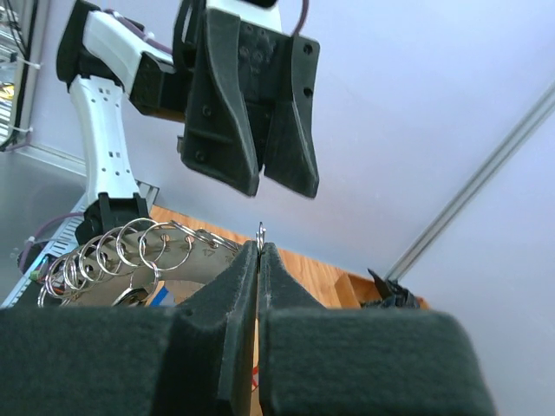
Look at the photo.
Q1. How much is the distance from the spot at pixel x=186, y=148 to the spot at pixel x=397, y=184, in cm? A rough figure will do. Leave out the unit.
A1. 75

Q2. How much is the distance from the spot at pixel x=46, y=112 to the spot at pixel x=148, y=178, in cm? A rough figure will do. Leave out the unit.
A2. 24

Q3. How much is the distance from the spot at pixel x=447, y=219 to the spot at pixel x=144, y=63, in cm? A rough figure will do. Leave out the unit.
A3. 86

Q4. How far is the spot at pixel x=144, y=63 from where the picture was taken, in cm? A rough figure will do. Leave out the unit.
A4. 35

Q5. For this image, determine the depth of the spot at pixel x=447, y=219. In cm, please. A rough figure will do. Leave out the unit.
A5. 92

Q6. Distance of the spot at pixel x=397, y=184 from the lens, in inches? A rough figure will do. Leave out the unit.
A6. 34

